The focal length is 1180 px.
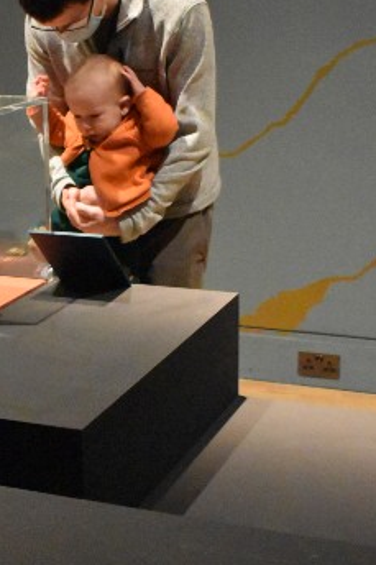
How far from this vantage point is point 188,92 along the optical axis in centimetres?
209

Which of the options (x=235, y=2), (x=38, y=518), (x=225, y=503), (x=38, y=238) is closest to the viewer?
(x=38, y=518)

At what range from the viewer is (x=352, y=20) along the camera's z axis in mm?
3173

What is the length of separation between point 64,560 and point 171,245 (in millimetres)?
1115

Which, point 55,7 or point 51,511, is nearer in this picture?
point 51,511

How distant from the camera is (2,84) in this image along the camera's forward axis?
11.7 feet

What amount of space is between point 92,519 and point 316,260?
2122mm

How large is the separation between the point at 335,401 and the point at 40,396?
75.5 inches

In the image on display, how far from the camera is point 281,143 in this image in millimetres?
3318

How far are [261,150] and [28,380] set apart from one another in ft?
6.11

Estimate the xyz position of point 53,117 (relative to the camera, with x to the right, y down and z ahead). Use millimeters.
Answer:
(-245, -301, 2131)

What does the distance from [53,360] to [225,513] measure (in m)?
0.33

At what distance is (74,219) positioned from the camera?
2.11m

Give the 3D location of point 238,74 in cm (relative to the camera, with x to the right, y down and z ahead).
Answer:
(14, -58, 331)

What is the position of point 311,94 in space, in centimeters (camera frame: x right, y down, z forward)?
(34, -52, 326)

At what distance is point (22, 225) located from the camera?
6.62ft

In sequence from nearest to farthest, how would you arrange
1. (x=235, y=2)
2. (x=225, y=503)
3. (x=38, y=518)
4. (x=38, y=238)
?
(x=38, y=518), (x=225, y=503), (x=38, y=238), (x=235, y=2)

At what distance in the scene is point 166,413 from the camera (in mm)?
1711

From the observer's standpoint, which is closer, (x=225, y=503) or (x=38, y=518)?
(x=38, y=518)

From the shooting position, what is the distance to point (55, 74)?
215 cm

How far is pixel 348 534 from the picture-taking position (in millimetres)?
1539

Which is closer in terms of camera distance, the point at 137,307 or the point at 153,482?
the point at 153,482

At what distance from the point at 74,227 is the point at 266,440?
0.56m
